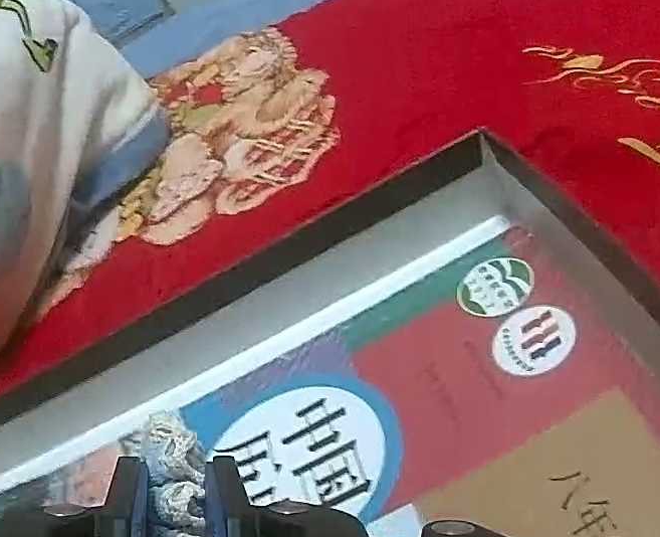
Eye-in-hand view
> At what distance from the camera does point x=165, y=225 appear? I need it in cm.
42.7 cm
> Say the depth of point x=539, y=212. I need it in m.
0.263 m
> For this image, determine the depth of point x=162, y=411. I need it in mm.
295 mm
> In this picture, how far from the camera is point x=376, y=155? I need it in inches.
14.9 in
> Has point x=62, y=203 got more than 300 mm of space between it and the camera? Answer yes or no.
yes
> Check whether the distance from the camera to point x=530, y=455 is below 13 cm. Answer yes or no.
no
